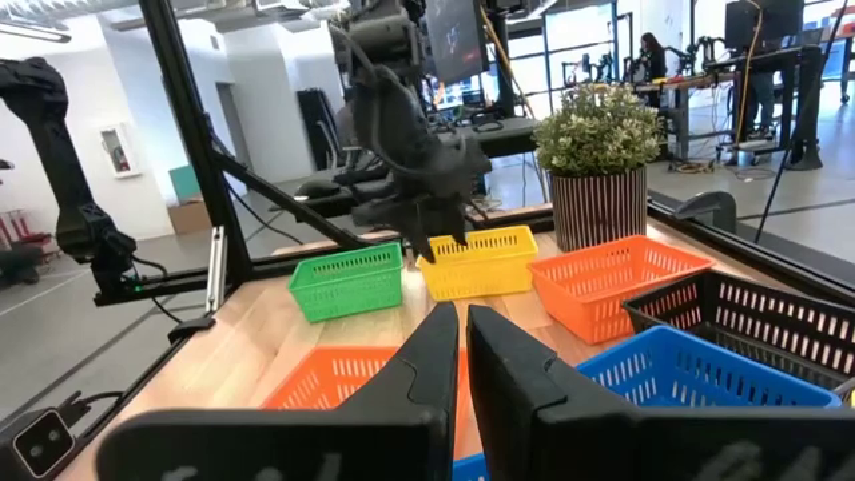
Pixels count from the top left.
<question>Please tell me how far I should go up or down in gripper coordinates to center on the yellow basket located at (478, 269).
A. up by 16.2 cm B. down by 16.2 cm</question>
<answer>B</answer>
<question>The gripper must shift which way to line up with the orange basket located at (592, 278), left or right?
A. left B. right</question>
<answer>B</answer>
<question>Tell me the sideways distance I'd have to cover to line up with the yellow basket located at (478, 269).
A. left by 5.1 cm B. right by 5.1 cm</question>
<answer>B</answer>
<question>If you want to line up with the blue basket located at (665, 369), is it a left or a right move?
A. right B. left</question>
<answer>A</answer>
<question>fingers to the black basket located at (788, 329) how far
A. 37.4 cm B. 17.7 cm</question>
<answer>A</answer>
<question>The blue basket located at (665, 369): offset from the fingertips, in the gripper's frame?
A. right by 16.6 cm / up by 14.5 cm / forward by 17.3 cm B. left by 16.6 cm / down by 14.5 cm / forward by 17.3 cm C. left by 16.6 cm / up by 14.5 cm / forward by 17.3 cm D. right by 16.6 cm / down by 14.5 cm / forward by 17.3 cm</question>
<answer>D</answer>
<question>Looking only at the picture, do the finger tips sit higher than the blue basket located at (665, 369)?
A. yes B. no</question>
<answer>A</answer>
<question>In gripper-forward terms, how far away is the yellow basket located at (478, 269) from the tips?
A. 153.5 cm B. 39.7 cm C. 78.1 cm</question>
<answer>B</answer>
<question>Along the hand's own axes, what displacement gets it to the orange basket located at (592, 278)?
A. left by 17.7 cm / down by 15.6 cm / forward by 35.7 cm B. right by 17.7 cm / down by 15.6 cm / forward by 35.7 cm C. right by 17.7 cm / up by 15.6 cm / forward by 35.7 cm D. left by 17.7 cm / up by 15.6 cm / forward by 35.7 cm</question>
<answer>B</answer>
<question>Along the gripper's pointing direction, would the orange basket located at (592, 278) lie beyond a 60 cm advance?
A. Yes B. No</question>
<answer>B</answer>
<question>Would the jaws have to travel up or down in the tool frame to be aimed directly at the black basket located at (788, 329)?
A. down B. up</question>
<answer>A</answer>
